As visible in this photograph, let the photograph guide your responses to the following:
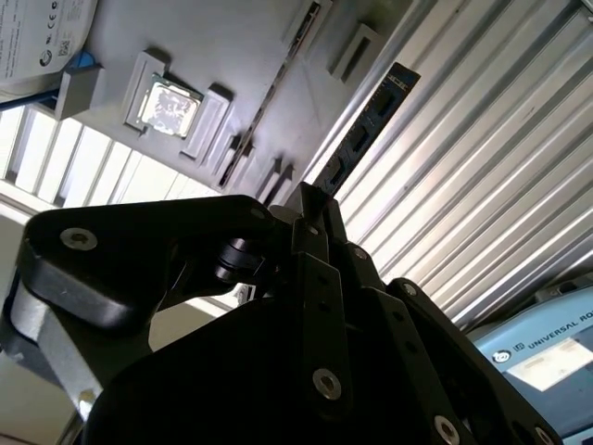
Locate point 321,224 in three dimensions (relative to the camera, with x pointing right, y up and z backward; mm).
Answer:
(9, -1, -132)

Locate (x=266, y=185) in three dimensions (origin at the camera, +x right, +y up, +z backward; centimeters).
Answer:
(-2.1, 2.6, -26.8)

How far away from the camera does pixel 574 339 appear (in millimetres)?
334

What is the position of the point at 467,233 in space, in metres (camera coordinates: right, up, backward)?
(0.149, -0.010, -0.317)

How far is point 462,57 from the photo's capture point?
0.811 ft

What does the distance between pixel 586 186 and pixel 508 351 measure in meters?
0.160

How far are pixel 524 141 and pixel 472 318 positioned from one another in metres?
0.183

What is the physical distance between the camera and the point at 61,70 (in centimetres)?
22.5

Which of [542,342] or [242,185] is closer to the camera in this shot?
[242,185]

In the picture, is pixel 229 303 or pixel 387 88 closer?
pixel 387 88

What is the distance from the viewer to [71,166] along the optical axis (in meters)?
0.292

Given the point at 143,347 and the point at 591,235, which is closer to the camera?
the point at 143,347

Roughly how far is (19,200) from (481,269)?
412 millimetres

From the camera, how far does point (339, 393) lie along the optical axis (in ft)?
0.204

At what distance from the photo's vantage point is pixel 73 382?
65 millimetres

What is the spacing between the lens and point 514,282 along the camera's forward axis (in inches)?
13.51

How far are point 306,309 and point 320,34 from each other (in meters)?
0.213

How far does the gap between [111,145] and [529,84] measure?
1.019 feet

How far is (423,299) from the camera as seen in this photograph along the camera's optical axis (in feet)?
0.374

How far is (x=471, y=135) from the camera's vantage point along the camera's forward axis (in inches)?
10.79

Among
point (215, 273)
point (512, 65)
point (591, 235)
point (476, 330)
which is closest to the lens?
point (215, 273)

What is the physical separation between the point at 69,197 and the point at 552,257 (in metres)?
0.427

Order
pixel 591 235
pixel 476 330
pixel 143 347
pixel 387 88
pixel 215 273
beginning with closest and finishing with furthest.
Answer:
1. pixel 143 347
2. pixel 215 273
3. pixel 387 88
4. pixel 591 235
5. pixel 476 330
